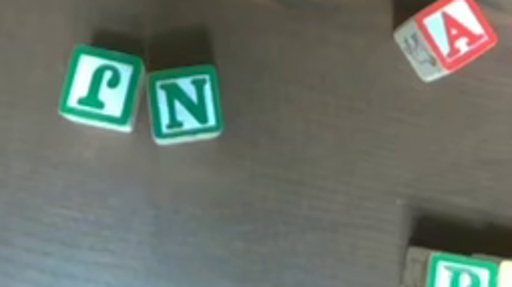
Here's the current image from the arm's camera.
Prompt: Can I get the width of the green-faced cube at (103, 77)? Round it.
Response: Width-wise, the green-faced cube at (103, 77) comes in at 0.03 m.

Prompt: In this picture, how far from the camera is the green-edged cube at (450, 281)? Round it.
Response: The estimated depth of the green-edged cube at (450, 281) from the camera is 0.27 m.

